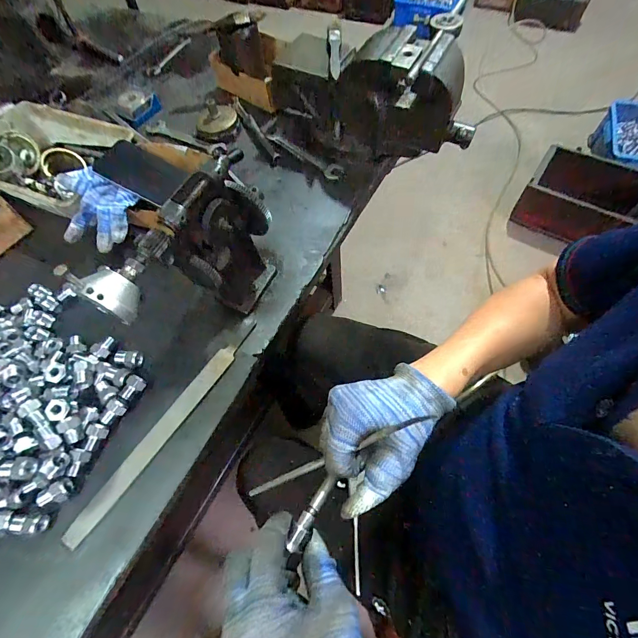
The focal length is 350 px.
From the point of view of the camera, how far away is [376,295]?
1139 mm

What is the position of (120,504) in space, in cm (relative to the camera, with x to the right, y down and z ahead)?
(-21.5, 20.1, 37.7)

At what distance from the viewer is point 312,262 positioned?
514 mm

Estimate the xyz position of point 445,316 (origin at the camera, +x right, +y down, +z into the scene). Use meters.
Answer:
(0.397, -0.008, 1.089)

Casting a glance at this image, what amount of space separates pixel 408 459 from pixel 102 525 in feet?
1.107

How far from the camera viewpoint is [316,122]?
0.587 m

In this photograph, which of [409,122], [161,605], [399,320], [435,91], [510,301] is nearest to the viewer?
[510,301]

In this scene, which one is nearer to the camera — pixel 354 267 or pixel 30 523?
pixel 30 523

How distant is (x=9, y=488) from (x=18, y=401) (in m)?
0.091

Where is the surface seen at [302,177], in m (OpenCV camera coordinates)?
(-0.028, -0.240, 0.589)

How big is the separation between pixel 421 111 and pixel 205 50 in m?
0.474

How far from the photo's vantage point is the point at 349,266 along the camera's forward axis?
115.5 centimetres

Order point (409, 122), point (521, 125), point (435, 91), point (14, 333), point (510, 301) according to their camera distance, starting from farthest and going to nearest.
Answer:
1. point (521, 125)
2. point (409, 122)
3. point (435, 91)
4. point (14, 333)
5. point (510, 301)

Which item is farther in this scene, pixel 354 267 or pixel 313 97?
pixel 354 267

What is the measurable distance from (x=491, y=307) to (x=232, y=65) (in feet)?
2.057

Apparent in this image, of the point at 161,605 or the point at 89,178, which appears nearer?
the point at 89,178

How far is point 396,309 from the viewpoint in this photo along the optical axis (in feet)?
3.676

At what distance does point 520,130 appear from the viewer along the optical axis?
1520 millimetres

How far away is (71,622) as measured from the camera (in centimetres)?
33.9

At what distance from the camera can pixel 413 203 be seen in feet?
4.455

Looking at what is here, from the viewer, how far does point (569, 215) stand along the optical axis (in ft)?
3.834

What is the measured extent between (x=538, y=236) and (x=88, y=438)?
1.424 metres

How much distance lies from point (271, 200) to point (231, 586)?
1.629ft
